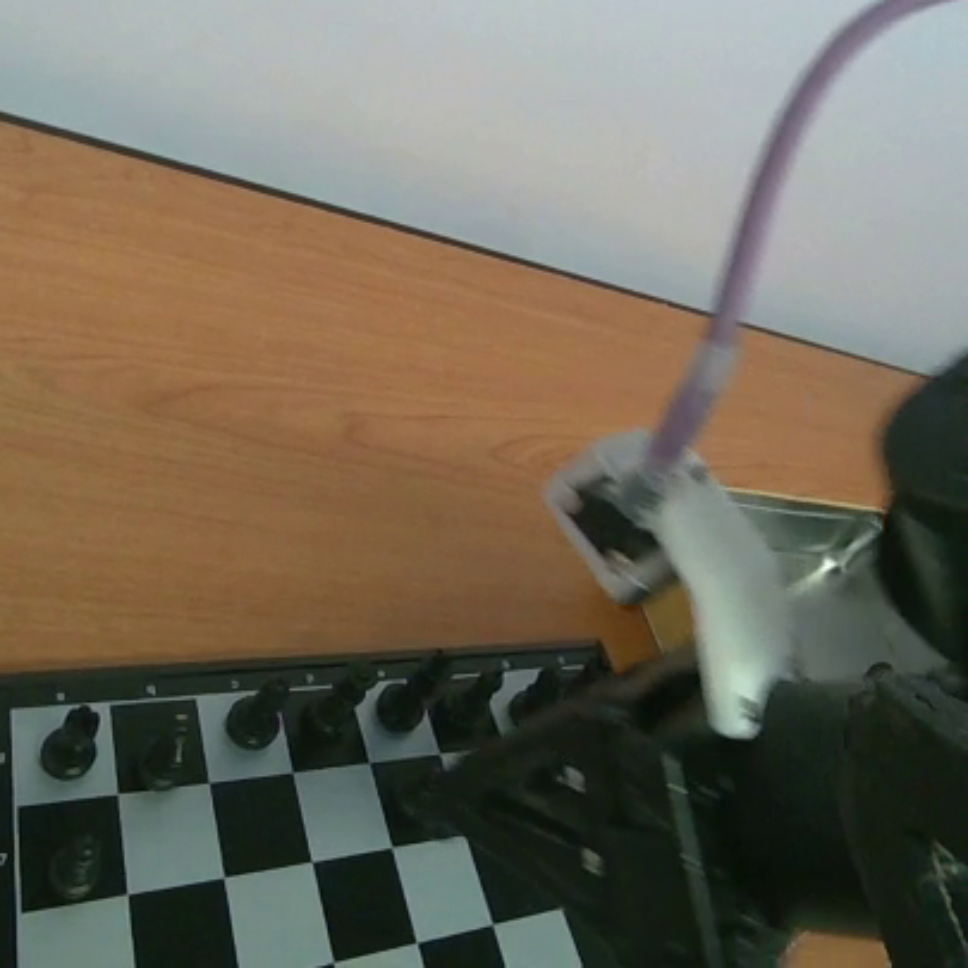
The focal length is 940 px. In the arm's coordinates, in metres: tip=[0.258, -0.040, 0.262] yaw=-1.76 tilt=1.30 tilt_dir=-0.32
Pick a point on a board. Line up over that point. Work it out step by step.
Board: pixel (278, 859)
Spot straight below the gripper: below the image
Error right in the image ≈ 0.059 m
Error up in the image ≈ 0.082 m
Image right, in the arm's axes = (cos(yaw), sin(yaw)) = (cos(-1.76), sin(-1.76)) = (-0.188, -0.982)
Image up, in the arm's axes = (-sin(yaw), cos(yaw)) = (0.982, -0.188)
Move = error right * image right + error up * image up = 0.059 * (-0.188, -0.982) + 0.082 * (0.982, -0.188) = (0.069, -0.073) m
Goal = tip + move = (0.258, -0.040) + (0.069, -0.073) = (0.327, -0.113) m
Length of the move = sqrt(0.069^2 + (-0.073)^2) = 0.100 m
Lined up already (within 0.02 m)? 0.100 >= 0.02, so no
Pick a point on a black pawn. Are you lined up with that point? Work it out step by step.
Black pawn: pixel (65, 758)
Spot straight below the gripper: below the image
Error right in the image ≈ -0.019 m
Error up in the image ≈ 0.097 m
Image right, in the arm's axes = (cos(yaw), sin(yaw)) = (cos(-1.76), sin(-1.76)) = (-0.188, -0.982)
Image up, in the arm's axes = (-sin(yaw), cos(yaw)) = (0.982, -0.188)
Move = error right * image right + error up * image up = -0.019 * (-0.188, -0.982) + 0.097 * (0.982, -0.188) = (0.099, 0.000) m
Goal = tip + move = (0.258, -0.040) + (0.099, 0.000) = (0.357, -0.040) m
Length of the move = sqrt(0.099^2 + 0.000^2) = 0.099 m
Lined up (within 0.02 m)? 0.099 >= 0.02, so no
